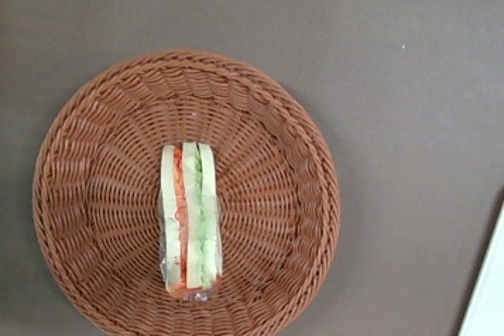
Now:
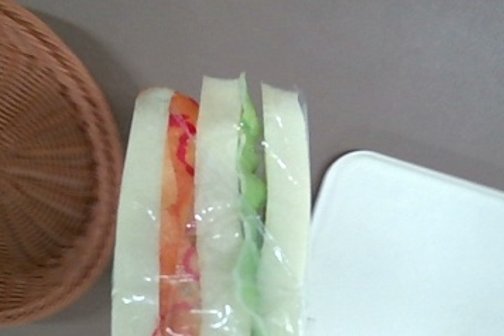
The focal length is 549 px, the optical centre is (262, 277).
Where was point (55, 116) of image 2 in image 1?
[264, 162]
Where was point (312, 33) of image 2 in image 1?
[490, 76]
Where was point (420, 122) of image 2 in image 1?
out of view
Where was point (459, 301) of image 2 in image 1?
out of view
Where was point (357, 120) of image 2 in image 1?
out of view
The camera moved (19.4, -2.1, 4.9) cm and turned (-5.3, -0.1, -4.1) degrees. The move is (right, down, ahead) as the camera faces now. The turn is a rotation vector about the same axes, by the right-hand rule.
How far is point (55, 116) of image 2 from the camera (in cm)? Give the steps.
Match in image 1: (264, 162)
Lens distortion: small
With the camera's turn undone = (264, 162) rotated by (5.3, 0.1, 4.1) degrees = (275, 108)
Disparity in x = 275 - 55 = 220 px
Pixels from centre = 275 - 262 = 13 px
Depth = (focal length * move right - pixels from centre * move ahead) / disparity = (549 * 19.4 - 13 * 4.9) / 220 = (10650.6 - 63.7) / 220 = 10586.9 / 220 = 48.1 cm
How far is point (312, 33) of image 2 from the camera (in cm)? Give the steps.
Match in image 1: (490, 76)
Lens distortion: small
With the camera's turn undone = (490, 76) rotated by (5.3, 0.1, 4.1) degrees = (516, 34)
Disparity in x = 516 - 312 = 204 px
Pixels from centre = 516 - 262 = 254 px
Depth = (focal length * move right - pixels from centre * move ahead) / disparity = (549 * 19.4 - 254 * 4.9) / 204 = (10650.6 - 1244.6) / 204 = 9406 / 204 = 46.1 cm
